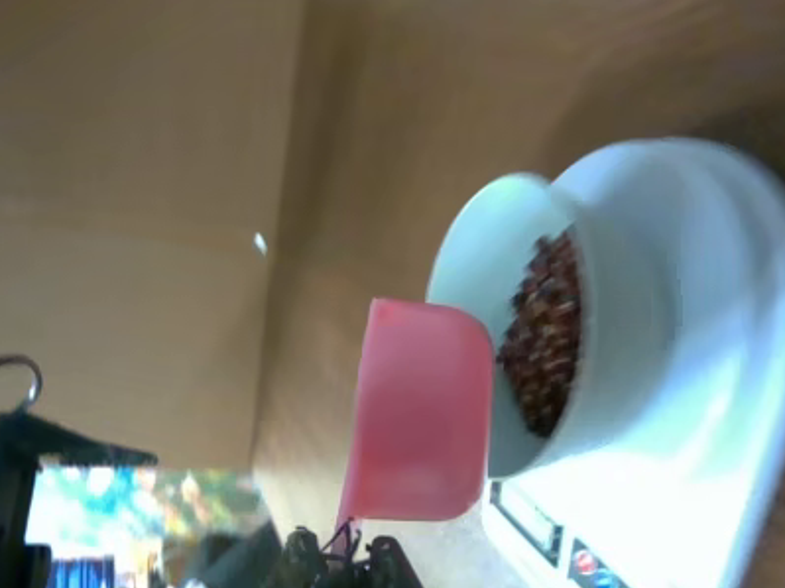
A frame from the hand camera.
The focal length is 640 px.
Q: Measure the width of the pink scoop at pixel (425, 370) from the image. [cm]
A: About 2.2 cm.
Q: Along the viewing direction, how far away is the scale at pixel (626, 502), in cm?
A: About 26.4 cm.
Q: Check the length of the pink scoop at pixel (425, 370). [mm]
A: About 36 mm.
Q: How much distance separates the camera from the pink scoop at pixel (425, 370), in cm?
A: About 10.6 cm.
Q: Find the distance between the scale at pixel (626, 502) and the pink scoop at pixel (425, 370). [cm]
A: About 19.8 cm.
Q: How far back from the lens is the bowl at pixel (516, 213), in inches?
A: About 10.9 in.
